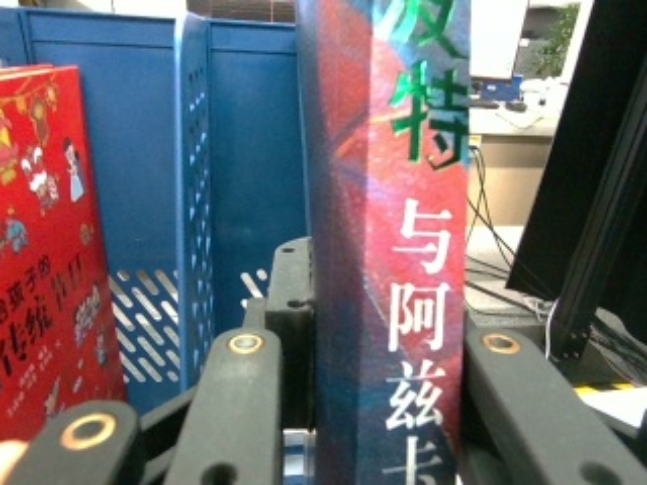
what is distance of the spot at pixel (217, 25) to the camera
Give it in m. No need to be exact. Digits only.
0.21

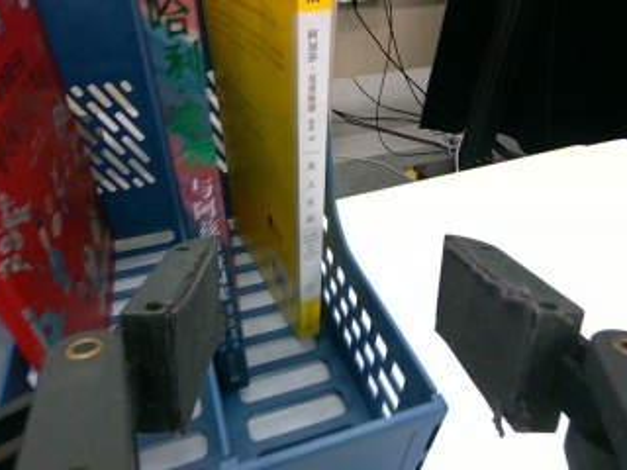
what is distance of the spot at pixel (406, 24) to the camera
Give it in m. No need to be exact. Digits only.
1.57

